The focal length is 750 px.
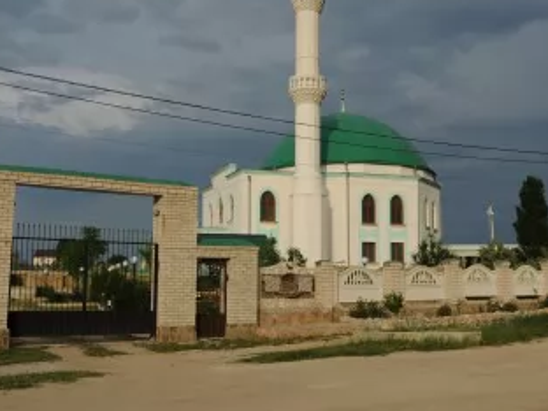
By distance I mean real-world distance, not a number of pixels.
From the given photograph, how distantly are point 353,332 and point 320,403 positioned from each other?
33.7 ft

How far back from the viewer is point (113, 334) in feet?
57.6

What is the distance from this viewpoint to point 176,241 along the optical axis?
1761 centimetres

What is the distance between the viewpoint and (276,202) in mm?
45897

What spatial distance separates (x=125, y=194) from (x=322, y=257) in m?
25.6

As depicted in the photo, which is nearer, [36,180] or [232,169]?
[36,180]

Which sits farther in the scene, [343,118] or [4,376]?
[343,118]

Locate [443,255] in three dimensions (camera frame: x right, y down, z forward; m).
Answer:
(9.66, 2.84, 42.92)

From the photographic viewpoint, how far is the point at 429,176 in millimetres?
51620

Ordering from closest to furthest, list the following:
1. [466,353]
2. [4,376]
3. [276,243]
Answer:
[4,376], [466,353], [276,243]

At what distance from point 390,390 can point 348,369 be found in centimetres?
241

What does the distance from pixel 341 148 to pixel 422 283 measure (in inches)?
965

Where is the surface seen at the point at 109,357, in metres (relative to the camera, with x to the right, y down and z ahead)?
(-3.25, 3.00, 15.19)

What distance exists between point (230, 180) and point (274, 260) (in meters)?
13.3

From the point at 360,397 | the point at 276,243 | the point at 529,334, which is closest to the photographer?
the point at 360,397

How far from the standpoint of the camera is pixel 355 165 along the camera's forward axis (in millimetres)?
47358

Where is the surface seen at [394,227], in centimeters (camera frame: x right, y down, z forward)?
(755, 136, 4719)

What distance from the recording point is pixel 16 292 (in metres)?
18.4

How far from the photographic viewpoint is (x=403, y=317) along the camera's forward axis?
74.6 feet

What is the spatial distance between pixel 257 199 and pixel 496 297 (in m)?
21.4

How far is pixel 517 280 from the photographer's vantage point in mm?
27334

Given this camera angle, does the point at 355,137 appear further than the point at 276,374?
Yes

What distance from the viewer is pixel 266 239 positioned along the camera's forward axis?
36.6m
